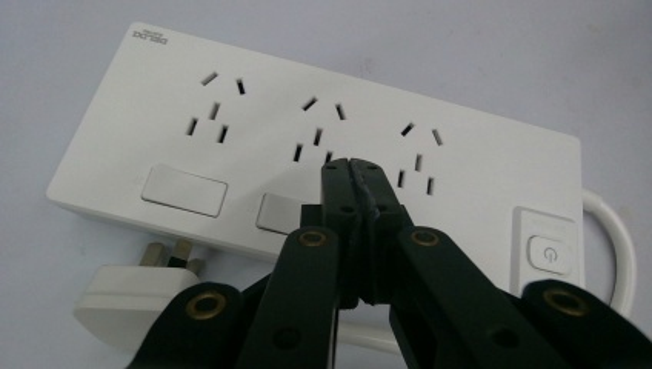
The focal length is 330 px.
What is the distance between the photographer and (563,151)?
152 mm

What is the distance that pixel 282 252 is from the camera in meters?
0.070

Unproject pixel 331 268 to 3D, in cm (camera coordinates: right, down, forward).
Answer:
(0.1, 1.6, 6.5)

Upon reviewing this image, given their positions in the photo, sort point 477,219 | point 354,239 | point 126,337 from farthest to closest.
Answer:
point 477,219
point 126,337
point 354,239

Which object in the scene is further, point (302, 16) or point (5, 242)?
point (302, 16)

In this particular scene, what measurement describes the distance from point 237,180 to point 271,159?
0.016m

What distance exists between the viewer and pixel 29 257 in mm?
138

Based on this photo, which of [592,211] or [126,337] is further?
[592,211]

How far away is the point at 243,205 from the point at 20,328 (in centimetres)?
10.0

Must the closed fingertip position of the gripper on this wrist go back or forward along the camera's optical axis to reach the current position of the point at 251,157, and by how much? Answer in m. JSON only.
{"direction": "forward", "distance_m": 0.023}

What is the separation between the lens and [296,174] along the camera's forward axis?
0.135 m

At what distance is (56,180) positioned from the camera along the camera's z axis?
0.124 metres

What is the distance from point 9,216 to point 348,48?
0.178m

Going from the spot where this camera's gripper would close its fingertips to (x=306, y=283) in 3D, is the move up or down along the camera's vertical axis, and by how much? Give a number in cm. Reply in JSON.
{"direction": "down", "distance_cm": 1.6}

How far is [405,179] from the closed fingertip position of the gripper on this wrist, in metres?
0.036

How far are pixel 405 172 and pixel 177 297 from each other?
0.103m

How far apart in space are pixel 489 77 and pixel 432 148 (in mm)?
79

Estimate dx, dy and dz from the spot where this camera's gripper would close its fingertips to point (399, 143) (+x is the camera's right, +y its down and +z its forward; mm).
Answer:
(22, -20, 32)

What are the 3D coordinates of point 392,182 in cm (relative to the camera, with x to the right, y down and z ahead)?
(2.8, -0.1, 13.8)

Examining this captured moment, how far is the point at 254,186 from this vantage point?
131mm

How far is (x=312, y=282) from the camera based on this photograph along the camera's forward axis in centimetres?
6.2

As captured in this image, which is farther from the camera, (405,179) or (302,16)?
(302,16)

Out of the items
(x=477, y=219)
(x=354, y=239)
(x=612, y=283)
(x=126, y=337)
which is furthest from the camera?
(x=612, y=283)

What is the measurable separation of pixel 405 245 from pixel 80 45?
0.191m

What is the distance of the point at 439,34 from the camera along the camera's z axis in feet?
0.641

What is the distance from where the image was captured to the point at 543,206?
14.2 cm

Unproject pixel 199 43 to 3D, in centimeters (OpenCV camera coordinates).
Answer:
(-5.7, -6.3, 14.8)
